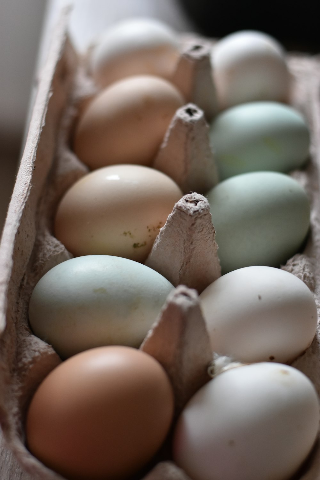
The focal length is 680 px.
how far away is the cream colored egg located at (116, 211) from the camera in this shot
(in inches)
10.9in
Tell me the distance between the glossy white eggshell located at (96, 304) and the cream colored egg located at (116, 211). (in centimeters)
4.6cm
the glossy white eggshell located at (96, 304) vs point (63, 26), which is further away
point (63, 26)
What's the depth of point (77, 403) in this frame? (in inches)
8.8in
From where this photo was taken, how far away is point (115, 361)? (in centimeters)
23.0cm
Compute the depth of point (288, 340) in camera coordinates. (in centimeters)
25.1cm
